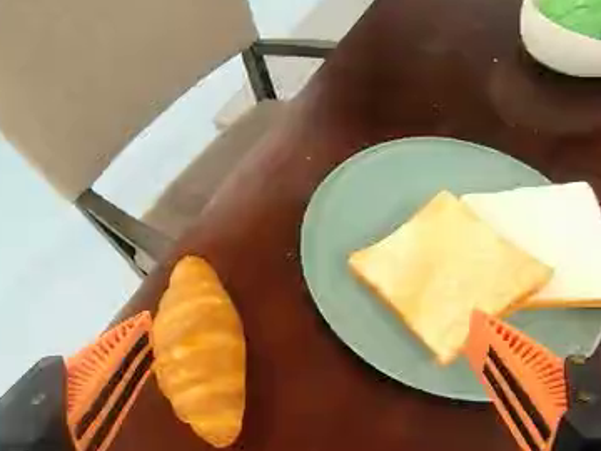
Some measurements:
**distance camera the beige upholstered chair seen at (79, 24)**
Maybe 56.3 cm.

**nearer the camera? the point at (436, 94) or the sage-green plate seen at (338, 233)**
The sage-green plate seen at (338, 233) is closer to the camera.

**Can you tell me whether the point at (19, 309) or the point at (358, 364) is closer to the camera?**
The point at (358, 364) is nearer.

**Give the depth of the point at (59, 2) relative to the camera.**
It's roughly 53.3 cm from the lens.

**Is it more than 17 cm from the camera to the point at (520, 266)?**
Yes.

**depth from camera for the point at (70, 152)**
Depth: 60.4 cm.

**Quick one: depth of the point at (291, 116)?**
46.8 cm or so.

